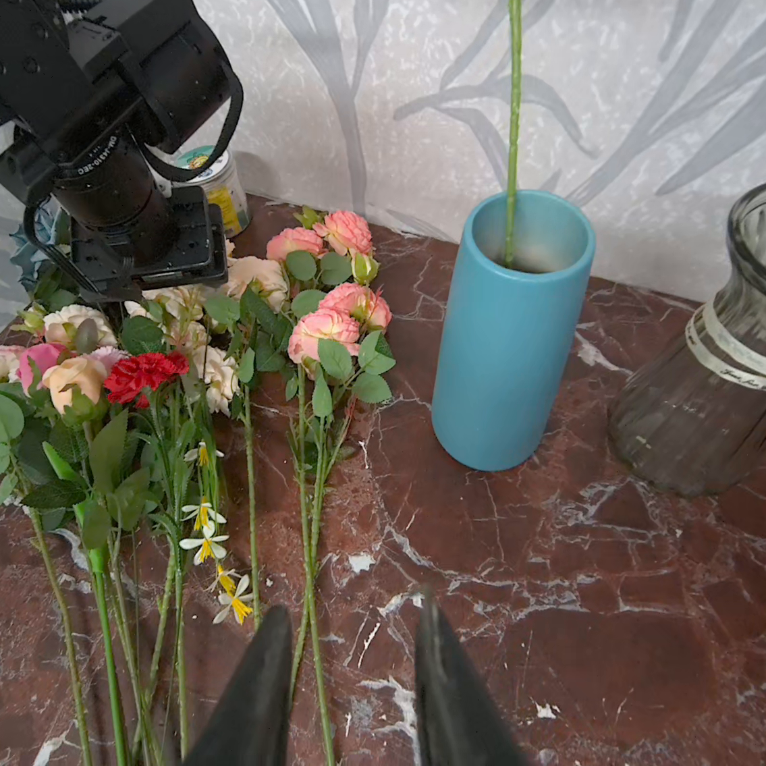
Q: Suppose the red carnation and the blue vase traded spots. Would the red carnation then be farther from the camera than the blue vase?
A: no
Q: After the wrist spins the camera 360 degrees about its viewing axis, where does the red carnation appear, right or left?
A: left
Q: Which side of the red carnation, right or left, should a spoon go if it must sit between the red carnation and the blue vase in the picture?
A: right
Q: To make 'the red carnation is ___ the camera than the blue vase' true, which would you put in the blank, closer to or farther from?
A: farther from
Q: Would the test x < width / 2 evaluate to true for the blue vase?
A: no
